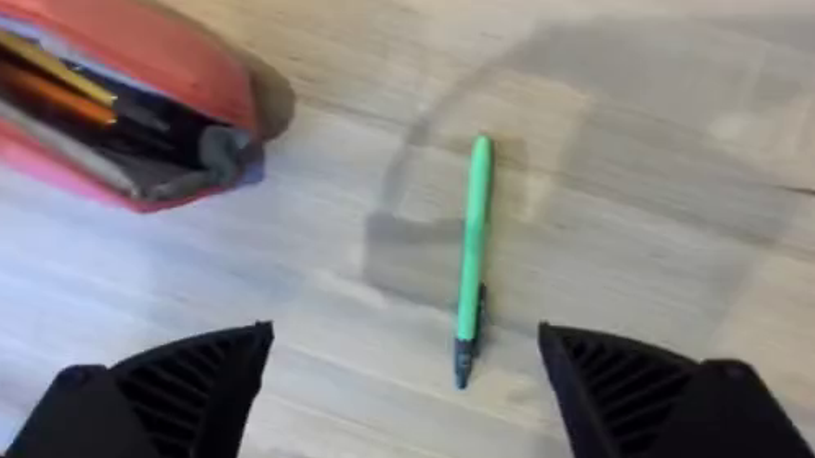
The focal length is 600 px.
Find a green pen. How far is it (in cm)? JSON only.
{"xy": [470, 293], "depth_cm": 33.5}
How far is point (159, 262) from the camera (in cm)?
37.4
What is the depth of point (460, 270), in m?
0.341
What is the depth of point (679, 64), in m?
0.289
